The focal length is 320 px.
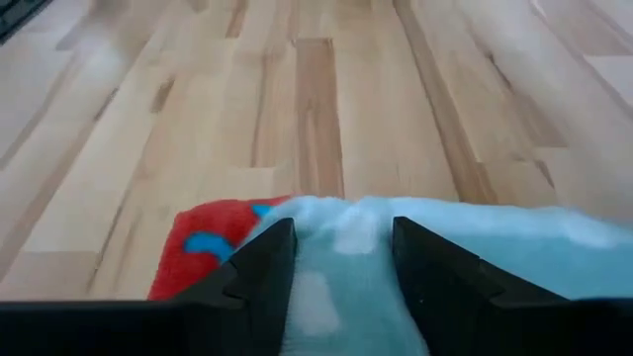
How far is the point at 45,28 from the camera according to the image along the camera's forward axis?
0.859 feet

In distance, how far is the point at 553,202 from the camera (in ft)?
0.61

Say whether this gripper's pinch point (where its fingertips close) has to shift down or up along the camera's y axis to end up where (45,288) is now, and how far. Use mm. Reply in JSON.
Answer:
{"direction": "down", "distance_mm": 33}

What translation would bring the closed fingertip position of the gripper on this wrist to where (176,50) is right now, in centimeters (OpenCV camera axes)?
(-12.4, -12.1, 14.5)

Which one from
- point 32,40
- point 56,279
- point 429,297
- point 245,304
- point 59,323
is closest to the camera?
point 59,323

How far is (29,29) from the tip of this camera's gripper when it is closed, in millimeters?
322

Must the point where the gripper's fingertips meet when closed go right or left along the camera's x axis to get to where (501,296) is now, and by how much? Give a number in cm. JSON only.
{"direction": "right", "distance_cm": 2.3}

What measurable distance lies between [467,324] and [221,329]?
4.8cm

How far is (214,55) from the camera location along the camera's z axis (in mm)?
252

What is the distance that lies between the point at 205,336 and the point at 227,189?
0.487 feet

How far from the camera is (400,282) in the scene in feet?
0.32

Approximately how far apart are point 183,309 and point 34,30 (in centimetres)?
34.1

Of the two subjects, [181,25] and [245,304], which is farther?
[181,25]

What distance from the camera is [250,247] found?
79 mm

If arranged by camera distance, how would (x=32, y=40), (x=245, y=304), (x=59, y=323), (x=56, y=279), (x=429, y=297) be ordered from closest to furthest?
1. (x=59, y=323)
2. (x=245, y=304)
3. (x=429, y=297)
4. (x=56, y=279)
5. (x=32, y=40)

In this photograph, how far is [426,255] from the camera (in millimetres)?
80

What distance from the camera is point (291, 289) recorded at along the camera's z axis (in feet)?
0.32

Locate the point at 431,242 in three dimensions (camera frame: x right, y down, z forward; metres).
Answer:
(0.030, 0.016, 0.084)

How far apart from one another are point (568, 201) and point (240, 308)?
0.21m

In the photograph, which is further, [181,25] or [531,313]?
[181,25]

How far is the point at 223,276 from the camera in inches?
2.56

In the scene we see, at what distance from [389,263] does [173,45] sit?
0.25m

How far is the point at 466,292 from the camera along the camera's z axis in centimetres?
6.4

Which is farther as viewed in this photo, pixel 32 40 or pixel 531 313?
pixel 32 40

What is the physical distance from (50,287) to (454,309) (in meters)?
0.18

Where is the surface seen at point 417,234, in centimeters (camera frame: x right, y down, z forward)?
(2.8, 1.5, 9.0)

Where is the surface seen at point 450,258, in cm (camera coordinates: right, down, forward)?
(3.1, 1.8, 7.5)
